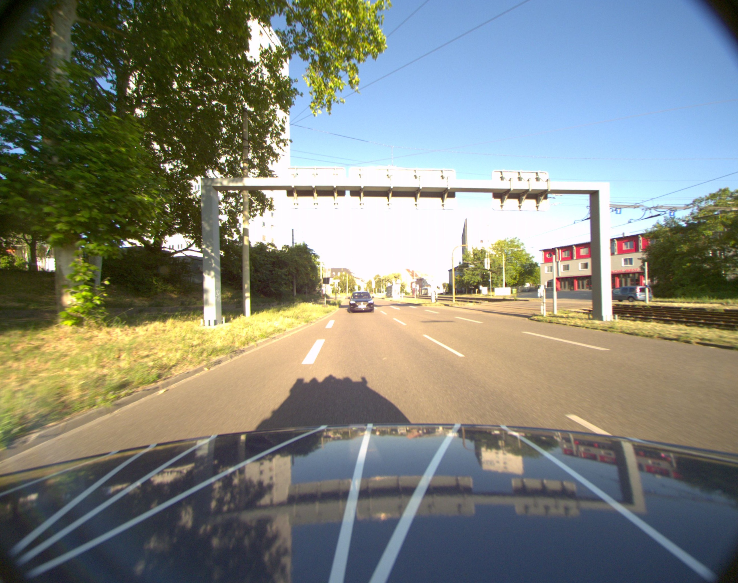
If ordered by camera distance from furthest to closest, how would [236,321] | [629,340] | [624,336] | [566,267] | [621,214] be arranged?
[566,267] → [621,214] → [236,321] → [624,336] → [629,340]

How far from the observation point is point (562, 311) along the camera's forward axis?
15.9m

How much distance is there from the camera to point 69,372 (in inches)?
189

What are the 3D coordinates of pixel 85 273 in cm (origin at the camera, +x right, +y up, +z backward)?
(-668, 50, -608)

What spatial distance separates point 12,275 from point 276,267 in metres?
18.7

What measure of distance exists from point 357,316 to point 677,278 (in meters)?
39.3

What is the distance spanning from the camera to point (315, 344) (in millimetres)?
8592

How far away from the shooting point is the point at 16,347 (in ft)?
18.7

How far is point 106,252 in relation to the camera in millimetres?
6421

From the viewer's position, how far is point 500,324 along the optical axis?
474 inches

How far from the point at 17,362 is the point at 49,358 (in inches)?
34.2

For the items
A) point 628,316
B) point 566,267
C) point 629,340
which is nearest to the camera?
point 629,340

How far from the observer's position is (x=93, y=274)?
618 centimetres

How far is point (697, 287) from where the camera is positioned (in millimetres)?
28633

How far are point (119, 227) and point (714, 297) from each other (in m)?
45.0

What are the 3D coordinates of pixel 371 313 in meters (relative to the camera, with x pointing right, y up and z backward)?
(0.08, -1.39, -18.79)

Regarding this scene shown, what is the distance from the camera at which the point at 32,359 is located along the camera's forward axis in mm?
5281

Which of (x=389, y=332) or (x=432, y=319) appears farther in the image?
(x=432, y=319)

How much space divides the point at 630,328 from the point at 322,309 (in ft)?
54.1

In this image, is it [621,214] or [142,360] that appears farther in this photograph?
[621,214]

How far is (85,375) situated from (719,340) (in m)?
15.0

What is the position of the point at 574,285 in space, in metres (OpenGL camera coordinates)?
(52.80, 2.15, -67.09)
